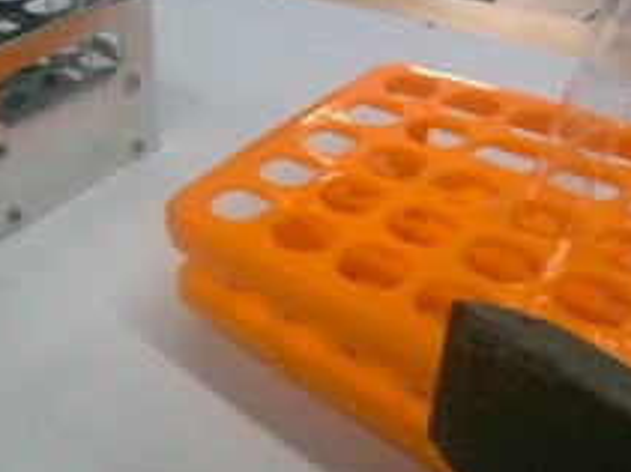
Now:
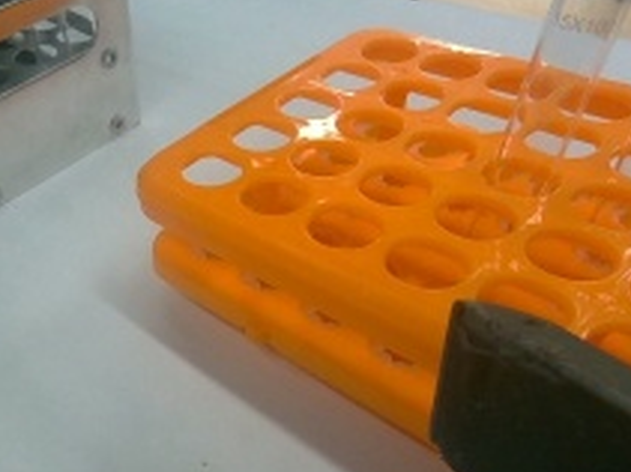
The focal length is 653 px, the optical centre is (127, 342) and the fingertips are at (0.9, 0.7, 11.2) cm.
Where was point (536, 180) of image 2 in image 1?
[559, 222]
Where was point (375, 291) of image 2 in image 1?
[401, 329]
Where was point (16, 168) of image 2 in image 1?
[38, 190]
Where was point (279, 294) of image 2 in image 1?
[304, 327]
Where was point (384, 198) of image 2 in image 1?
[410, 236]
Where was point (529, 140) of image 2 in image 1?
[554, 181]
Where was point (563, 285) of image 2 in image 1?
[589, 329]
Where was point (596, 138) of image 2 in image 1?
[619, 181]
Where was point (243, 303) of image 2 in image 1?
[268, 334]
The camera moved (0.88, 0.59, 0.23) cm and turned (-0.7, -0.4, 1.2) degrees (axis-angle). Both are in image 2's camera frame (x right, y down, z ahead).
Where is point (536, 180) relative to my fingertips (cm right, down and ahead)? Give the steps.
Same point in image 1: (559, 222)
Lens distortion: small
Corrected for the turn = (559, 222) rotated by (0.7, 0.4, -1.2) degrees = (564, 204)
Parallax in x = 564 - 536 = 28 px
Pixels from centre = 564 - 127 = 437 px
Depth = (focal length · move right - pixels from centre · move ahead) / parallax = (653 · 0.88 - 437 · 0.23) / 28 = (574.64 - 100.51) / 28 = 474.13 / 28 = 16.9 cm
Right of the camera = (x - centre x) · depth / focal length = (536 - 127) · 16.9 / 653 = 10.6 cm
Down from the camera = (y - centre y) · depth / focal length = (180 - 342) · 16.9 / 653 = -4.2 cm
Offset = (right, down, depth) - fingertips = (10.6, -4.2, 16.9) - (0.9, 0.7, 11.2) = (9.7, -4.9, 5.7) cm
Between the fingers? no
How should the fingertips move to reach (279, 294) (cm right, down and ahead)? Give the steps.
Same point in image 1: (304, 327)
Lens distortion: small
Corrected for the turn = (304, 327) rotated by (0.7, 0.4, -1.2) degrees = (309, 315)
Parallax in x = 309 - 279 = 30 px
Pixels from centre = 309 - 127 = 182 px
Depth = (focal length · move right - pixels from centre · move ahead) / parallax = (653 · 0.88 - 182 · 0.23) / 30 = (574.64 - 41.86) / 30 = 532.78 / 30 = 17.8 cm
Right of the camera = (x - centre x) · depth / focal length = (279 - 127) · 17.8 / 653 = 4.1 cm
Down from the camera = (y - centre y) · depth / focal length = (294 - 342) · 17.8 / 653 = -1.3 cm
Offset = (right, down, depth) - fingertips = (4.1, -1.3, 17.8) - (0.9, 0.7, 11.2) = (3.2, -2.0, 6.6) cm
Between the fingers? no
